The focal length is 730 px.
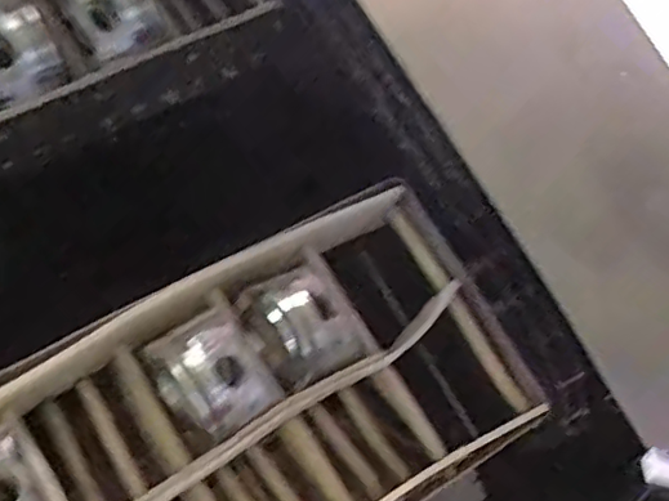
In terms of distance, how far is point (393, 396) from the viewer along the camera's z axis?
0.547 m

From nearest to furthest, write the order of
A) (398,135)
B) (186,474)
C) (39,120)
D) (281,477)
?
(186,474) < (281,477) < (39,120) < (398,135)

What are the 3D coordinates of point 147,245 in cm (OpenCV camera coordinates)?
(-16.5, -0.3, 65.6)

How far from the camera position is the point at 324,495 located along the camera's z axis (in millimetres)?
519

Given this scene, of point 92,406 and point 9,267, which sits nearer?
point 92,406

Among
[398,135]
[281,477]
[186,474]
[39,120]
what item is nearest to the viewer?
[186,474]

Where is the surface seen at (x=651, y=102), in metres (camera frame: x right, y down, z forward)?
(0.252, -0.115, 0.591)

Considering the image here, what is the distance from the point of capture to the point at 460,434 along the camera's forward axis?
58.5 centimetres

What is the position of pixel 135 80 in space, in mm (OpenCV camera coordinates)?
(-160, -134, 618)

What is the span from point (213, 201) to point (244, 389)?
0.777 feet

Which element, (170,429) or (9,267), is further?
(9,267)

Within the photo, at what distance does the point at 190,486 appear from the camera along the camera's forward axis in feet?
1.569

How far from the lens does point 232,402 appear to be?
481 millimetres

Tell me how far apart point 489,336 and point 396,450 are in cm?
11.4

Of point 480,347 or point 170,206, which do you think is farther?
point 170,206

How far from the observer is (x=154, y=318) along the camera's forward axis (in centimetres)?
52.9

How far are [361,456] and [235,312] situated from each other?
148 millimetres

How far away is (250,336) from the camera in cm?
54.0

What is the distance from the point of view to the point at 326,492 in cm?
51.2

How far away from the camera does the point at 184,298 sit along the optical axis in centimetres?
53.8

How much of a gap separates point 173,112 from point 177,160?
0.040m

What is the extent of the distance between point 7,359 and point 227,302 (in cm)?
20.7

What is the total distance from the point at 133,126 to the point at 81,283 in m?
0.140
